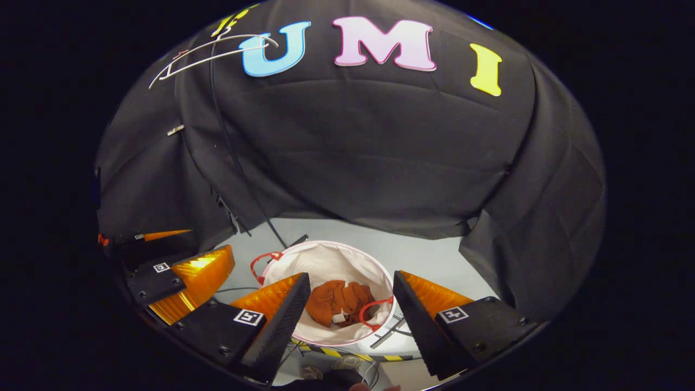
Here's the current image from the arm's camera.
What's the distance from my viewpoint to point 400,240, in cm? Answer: I'd estimate 113.6 centimetres.
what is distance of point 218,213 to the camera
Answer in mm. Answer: Looks like 916 millimetres.
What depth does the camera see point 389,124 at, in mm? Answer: 566 millimetres or so.
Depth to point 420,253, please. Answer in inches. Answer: 41.8 inches.
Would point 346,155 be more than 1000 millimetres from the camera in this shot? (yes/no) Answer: No
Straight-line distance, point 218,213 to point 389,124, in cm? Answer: The distance is about 115.3 centimetres.
